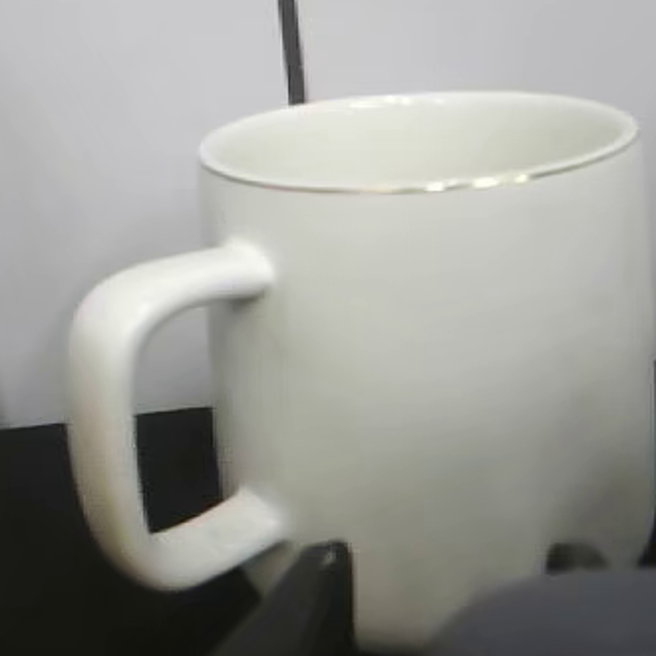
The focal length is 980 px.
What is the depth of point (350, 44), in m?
0.248
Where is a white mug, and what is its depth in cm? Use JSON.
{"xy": [434, 344], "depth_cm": 15.6}
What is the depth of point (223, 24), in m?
0.241
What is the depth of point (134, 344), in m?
0.147
